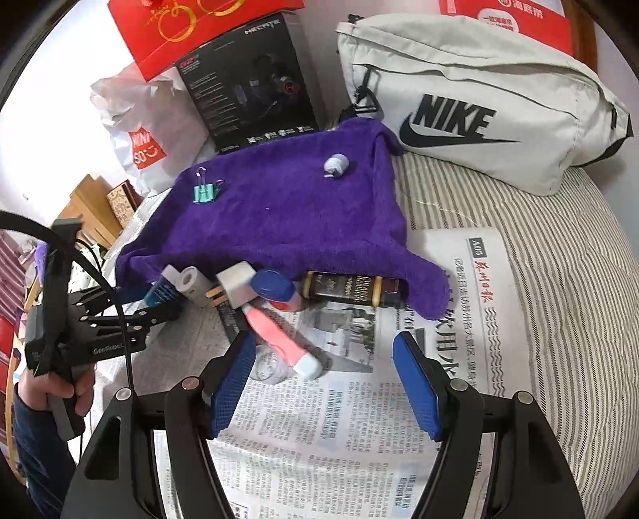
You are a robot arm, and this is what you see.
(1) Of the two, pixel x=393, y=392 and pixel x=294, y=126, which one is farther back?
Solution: Pixel x=294, y=126 is further.
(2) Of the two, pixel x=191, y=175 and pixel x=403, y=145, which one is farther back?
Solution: Pixel x=191, y=175 is further.
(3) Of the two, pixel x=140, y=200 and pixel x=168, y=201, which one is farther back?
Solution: Pixel x=140, y=200 is further.
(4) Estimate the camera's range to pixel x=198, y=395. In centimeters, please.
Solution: It's about 6.6 centimetres away.
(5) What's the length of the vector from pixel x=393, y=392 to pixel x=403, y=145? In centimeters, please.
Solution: ~28.0 centimetres
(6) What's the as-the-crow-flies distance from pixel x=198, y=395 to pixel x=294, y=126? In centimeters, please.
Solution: Somewhere around 42.2 centimetres.
